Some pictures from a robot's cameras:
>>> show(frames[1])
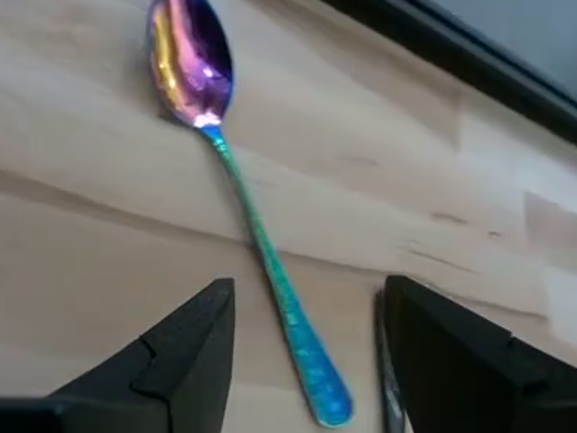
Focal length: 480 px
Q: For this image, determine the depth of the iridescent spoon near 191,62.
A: 17.4 cm.
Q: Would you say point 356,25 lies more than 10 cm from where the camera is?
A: Yes.
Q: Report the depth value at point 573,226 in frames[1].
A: 30.7 cm.
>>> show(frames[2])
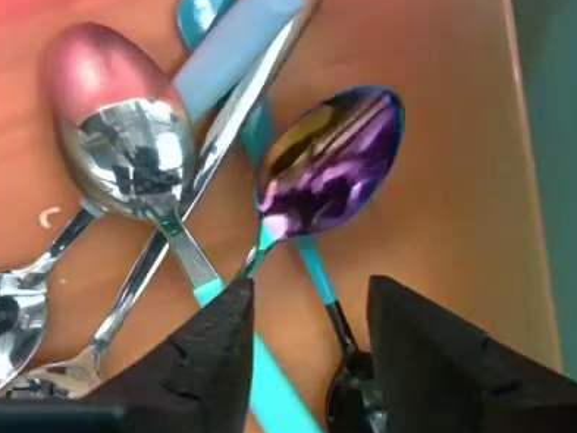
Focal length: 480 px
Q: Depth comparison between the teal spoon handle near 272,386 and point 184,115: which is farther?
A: The teal spoon handle near 272,386.
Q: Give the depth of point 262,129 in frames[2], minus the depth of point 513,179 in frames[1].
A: -13.2 cm.
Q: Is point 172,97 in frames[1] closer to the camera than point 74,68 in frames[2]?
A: No.
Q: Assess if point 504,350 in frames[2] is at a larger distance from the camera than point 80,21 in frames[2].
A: No.
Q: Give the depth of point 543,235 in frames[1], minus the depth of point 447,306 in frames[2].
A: 8.8 cm.
